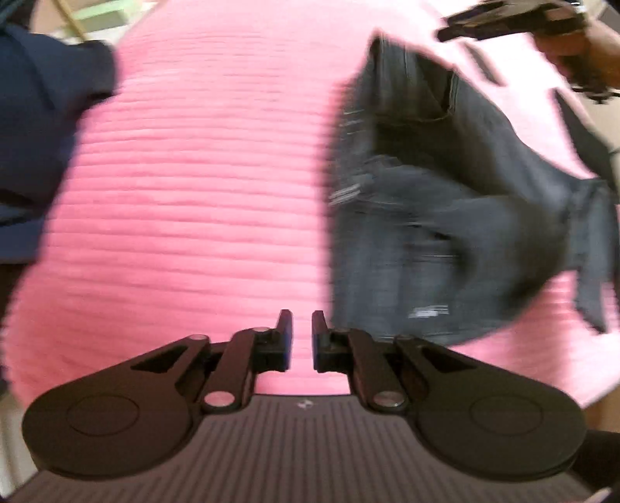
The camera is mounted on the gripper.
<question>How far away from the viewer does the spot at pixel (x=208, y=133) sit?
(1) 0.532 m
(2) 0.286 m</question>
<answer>2</answer>
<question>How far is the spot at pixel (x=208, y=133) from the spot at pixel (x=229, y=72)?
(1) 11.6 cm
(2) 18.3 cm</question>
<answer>1</answer>
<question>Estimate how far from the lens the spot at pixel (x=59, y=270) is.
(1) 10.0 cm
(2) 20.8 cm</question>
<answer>2</answer>
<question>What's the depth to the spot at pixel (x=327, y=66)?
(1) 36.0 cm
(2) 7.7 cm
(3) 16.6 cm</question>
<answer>1</answer>
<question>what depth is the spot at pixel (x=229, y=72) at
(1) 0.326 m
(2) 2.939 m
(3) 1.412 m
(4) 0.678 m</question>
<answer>1</answer>
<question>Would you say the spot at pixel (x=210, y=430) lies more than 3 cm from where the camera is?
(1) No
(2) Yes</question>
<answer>2</answer>
